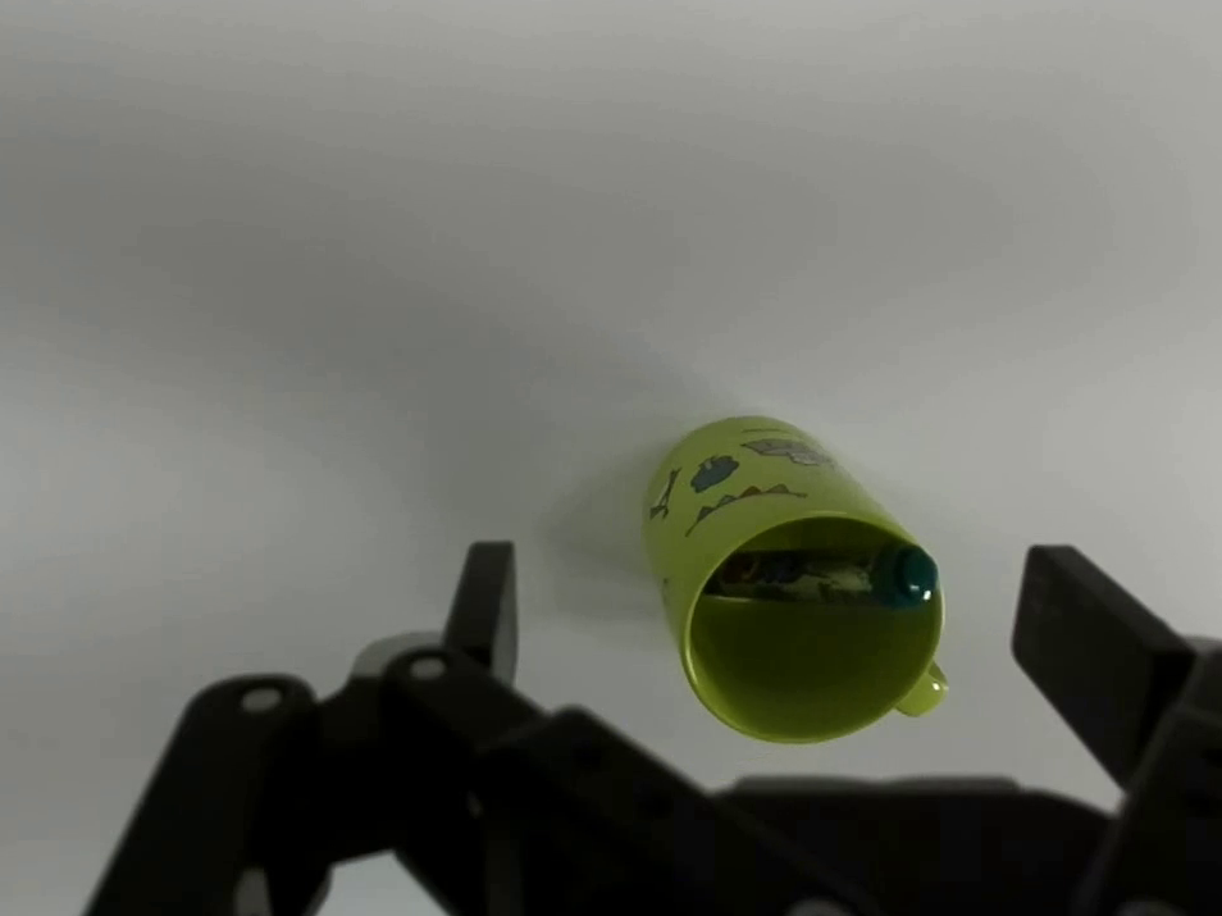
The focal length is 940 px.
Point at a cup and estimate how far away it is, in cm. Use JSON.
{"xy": [799, 668], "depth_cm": 34.1}
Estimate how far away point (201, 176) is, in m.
0.318
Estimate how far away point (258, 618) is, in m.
0.378
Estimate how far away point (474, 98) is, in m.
0.317
